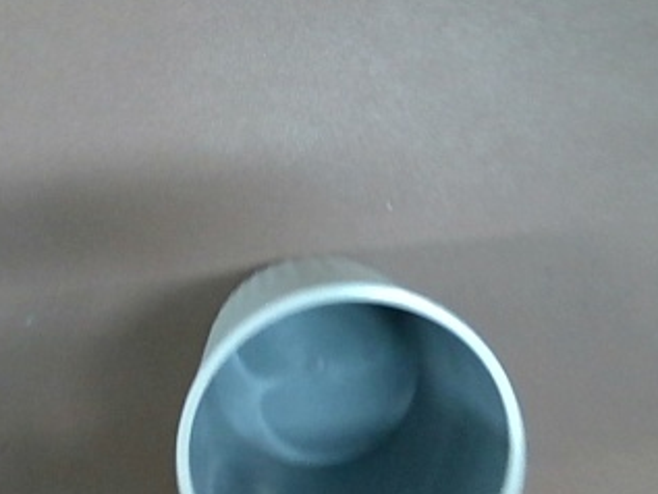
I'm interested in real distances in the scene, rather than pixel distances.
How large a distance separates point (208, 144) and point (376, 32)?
0.07m

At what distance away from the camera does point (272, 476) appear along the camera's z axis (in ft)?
0.87

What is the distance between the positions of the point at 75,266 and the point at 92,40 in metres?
0.07

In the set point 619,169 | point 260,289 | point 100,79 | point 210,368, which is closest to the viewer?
point 210,368

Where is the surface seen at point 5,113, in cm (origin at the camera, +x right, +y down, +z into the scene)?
(-10.7, -4.4, 26.2)

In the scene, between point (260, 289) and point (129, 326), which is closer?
point (260, 289)

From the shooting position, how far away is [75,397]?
0.28 metres

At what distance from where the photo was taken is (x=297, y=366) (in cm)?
28.0

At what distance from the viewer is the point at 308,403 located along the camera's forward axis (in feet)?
0.92

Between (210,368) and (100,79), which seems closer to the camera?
(210,368)

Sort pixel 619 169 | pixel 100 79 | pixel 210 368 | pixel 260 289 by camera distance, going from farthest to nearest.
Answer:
pixel 619 169 → pixel 100 79 → pixel 260 289 → pixel 210 368

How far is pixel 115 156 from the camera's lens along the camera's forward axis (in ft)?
0.88

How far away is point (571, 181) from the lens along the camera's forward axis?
283mm

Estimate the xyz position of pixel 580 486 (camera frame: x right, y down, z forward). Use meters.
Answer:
(0.092, 0.088, 0.296)

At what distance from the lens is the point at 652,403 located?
29.5 centimetres

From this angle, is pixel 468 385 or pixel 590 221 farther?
pixel 590 221

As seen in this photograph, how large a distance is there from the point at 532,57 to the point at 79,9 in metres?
0.15

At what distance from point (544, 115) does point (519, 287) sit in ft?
0.19

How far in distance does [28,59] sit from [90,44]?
0.02m

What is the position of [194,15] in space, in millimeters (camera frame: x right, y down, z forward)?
(-44, -74, 265)

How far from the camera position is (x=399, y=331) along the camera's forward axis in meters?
0.28

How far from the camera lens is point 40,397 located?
27.3cm

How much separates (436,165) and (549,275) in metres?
0.06
